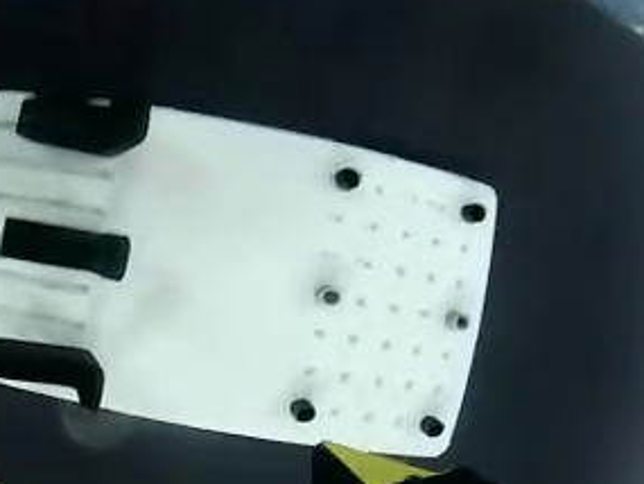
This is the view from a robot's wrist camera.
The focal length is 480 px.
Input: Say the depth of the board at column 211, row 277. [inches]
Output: Around 9.2 inches.
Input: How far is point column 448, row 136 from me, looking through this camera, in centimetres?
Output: 27.7 centimetres or so.
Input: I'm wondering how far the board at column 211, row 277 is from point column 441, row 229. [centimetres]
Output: Roughly 13.1 centimetres in a straight line.
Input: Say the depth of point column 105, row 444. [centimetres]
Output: That's 22.0 centimetres.
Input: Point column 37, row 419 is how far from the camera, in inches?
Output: The depth is 8.3 inches.
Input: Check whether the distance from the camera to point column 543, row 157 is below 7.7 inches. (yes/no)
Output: No
